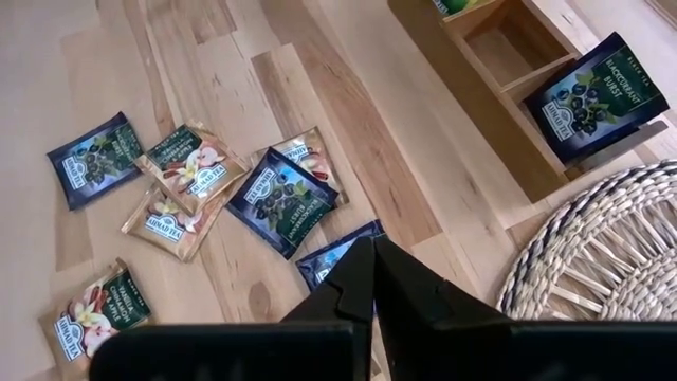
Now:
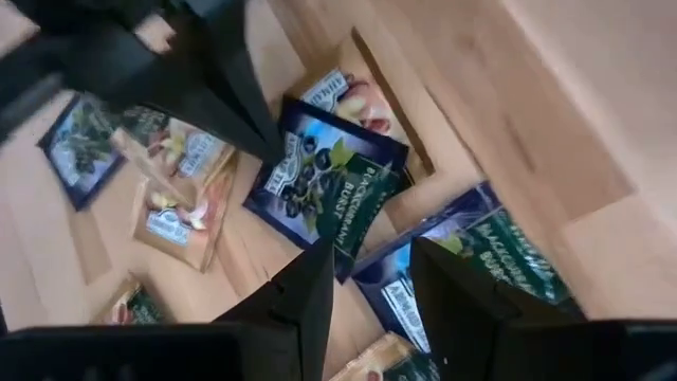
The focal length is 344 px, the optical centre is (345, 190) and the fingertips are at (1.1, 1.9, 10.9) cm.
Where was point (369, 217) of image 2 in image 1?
[310, 225]
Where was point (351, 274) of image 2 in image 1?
[294, 258]
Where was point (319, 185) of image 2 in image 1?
[283, 203]
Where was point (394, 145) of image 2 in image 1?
[329, 189]
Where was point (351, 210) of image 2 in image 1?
[300, 220]
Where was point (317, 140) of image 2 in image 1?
[287, 177]
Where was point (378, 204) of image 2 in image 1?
[316, 219]
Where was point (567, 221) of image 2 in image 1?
[414, 243]
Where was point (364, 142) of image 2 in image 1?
[314, 184]
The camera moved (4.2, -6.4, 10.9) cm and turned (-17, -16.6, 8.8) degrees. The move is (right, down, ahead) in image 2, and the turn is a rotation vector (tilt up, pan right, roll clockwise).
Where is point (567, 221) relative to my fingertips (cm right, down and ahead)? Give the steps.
Match in image 1: (414, 243)
Lens distortion: small
With the camera's turn undone = (414, 243) rotated by (17, 16.6, -8.8) degrees = (528, 119)
Disparity in y = 119 − 221 = -102 px
Pixels from centre = 119 − 190 = -71 px
Depth = (focal length × move down − pixels from centre × move ahead) ÷ disparity = (344 × (-6.4) − (-71) × 10.9) ÷ (-102) = (-2201.6 − (-773.9)) ÷ (-102) = -1427.7 ÷ (-102) = 14.0 cm
Right of the camera = (x − centre x) × depth ÷ focal length = (567 − 345) × 14.0 ÷ 344 = 9.0 cm
Down from the camera = (y − centre y) × depth ÷ focal length = (221 − 190) × 14.0 ÷ 344 = 1.3 cm
Offset = (right, down, depth) − fingertips = (9.0, 1.3, 14.0) − (1.1, 1.9, 10.9) = (7.9, -0.6, 3.1) cm
Between the fingers? no
